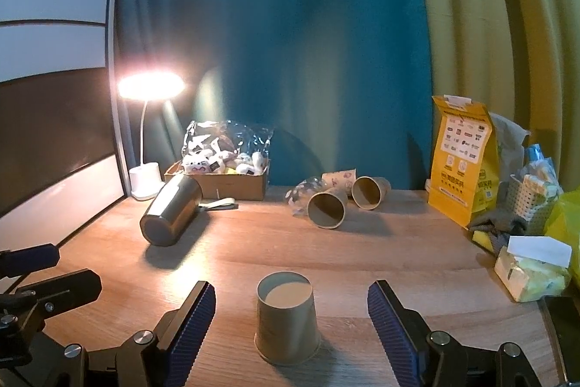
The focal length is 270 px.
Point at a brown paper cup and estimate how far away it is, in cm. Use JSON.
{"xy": [286, 325], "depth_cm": 22.5}
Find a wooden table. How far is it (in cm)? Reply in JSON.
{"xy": [381, 241], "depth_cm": 45.1}
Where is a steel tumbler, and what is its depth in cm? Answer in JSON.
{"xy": [172, 211], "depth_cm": 43.8}
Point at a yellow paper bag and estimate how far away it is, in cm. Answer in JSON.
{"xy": [462, 163], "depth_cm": 45.1}
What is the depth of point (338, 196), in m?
0.480
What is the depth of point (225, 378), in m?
0.228
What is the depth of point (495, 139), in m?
0.385
